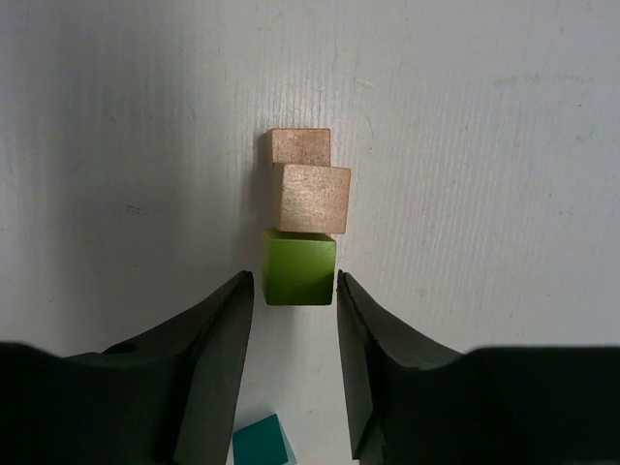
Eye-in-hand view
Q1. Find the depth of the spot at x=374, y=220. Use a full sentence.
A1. Relative to the camera, the spot at x=374, y=220 sits at a depth of 8 in.

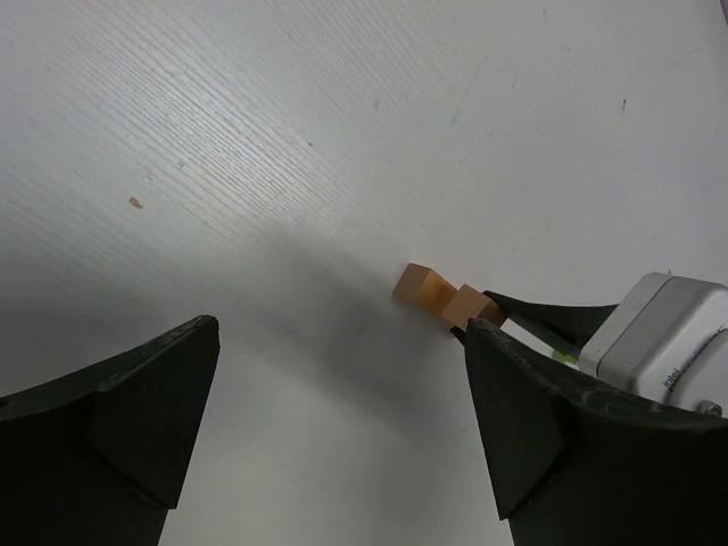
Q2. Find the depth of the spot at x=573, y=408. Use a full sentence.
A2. Relative to the camera, the spot at x=573, y=408 sits at a depth of 3 in.

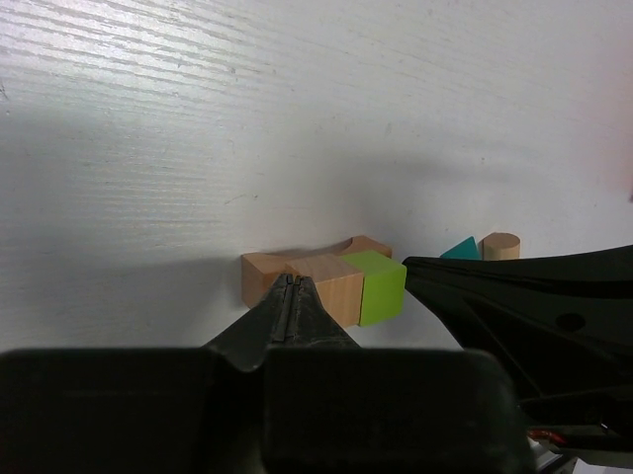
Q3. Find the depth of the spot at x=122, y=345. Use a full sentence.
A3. Relative to the camera, the spot at x=122, y=345 sits at a depth of 7 in.

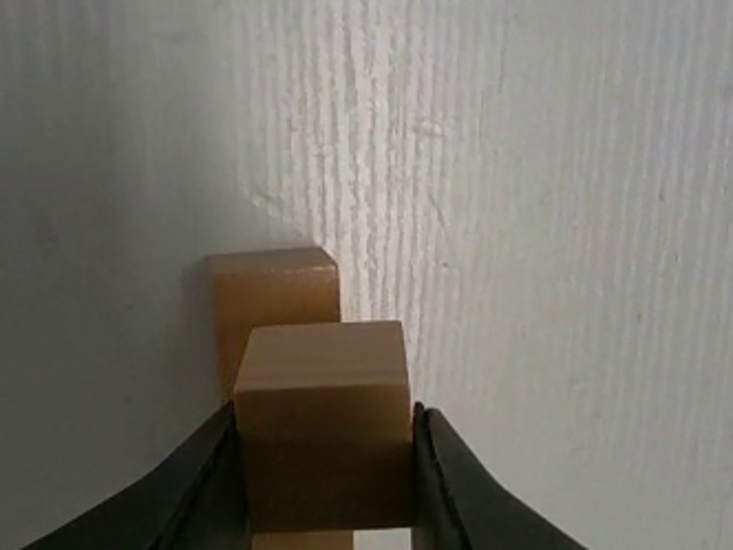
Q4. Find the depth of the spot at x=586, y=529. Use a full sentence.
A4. Relative to the camera, the spot at x=586, y=529 sits at a depth of 8 in.

